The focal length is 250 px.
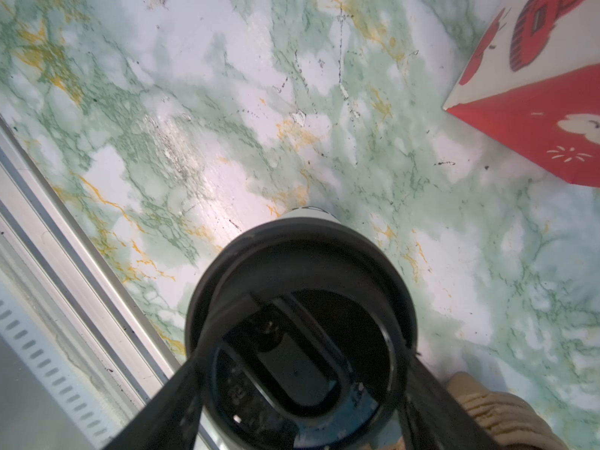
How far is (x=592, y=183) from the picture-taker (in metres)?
0.165

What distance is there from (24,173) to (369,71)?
0.284m

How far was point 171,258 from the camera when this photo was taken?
0.215 m

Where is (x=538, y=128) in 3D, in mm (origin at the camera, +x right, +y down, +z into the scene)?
(141, -53, 147)

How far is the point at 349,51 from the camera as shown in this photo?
0.171 m

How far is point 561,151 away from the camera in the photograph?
6.27 inches

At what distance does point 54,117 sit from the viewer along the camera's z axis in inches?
7.57

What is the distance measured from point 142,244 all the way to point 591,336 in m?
0.384

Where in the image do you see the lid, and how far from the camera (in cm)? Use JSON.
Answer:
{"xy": [300, 312], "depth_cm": 7.8}

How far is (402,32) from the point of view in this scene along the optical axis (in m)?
0.167

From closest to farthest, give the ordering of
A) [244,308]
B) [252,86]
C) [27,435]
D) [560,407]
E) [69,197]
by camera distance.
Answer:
[244,308] → [252,86] → [69,197] → [560,407] → [27,435]

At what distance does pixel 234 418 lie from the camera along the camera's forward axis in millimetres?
83

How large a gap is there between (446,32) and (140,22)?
8.33 inches

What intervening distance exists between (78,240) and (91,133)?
0.088 meters

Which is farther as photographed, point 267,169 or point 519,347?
point 519,347

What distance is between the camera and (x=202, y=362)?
0.253 ft

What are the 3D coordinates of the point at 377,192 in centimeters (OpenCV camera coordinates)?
(5.9, -2.3, 19.3)

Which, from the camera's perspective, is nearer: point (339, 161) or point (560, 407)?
point (339, 161)
